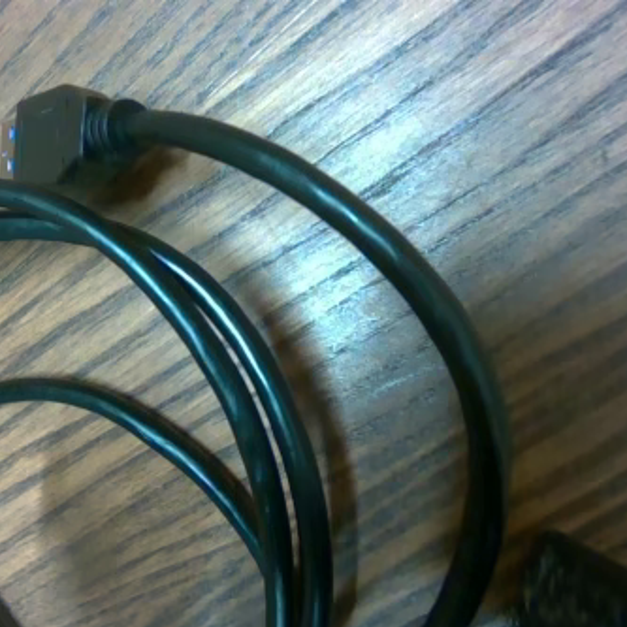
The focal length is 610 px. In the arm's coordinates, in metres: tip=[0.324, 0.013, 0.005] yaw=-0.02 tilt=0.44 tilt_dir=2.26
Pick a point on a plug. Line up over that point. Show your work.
Plug: at (68, 149)
Spot straight below the gripper: (244, 540)
Error right in the picture ≈ -0.032 m
Error up in the picture ≈ 0.065 m
Picture right, in the arm's axes = (cos(yaw), sin(yaw)) = (cos(-0.02), sin(-0.02)) = (1.000, -0.020)
Picture up, in the arm's axes = (-sin(yaw), cos(yaw)) = (0.020, 1.000)
Move = error right × picture right + error up × picture up = -0.032 × (1.000, -0.020) + 0.065 × (0.020, 1.000) = (-0.031, 0.066) m
New position = tip + move = (0.324, 0.013) + (-0.031, 0.066) = (0.293, 0.079) m
Distance to move = √((-0.031)² + 0.066²) = 0.073 m
Lined up before moving (within 0.02 m)? 0.073 ≥ 0.02, so no
